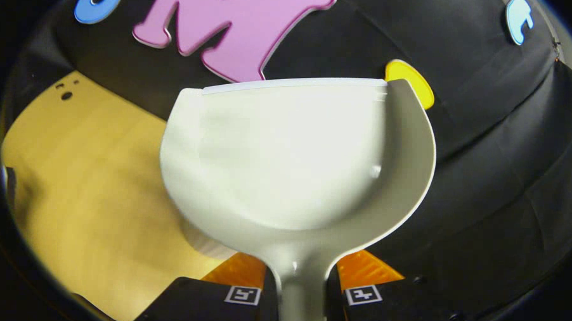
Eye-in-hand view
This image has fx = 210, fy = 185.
(1) Is the dustpan seen at (293, 156) less than 90 mm from the camera?
Solution: No
(2) what depth is point (219, 56) at
Solution: Maybe 273 mm.
(3) Point (315, 140) — depth?
Solution: Roughly 160 mm from the viewpoint.
(4) Are the camera and point (298, 264) separated by more than 200 mm?
Solution: No
(5) Which of point (190, 35) and point (330, 285) is at the front, depth-wise?
Solution: That's point (330, 285).
(6) How far does point (300, 217) lie from the point of view of this shot?
Solution: It's about 148 mm away.
(7) What's the straight distance from the dustpan seen at (293, 156) over to point (219, 56)?
Solution: Around 244 mm.
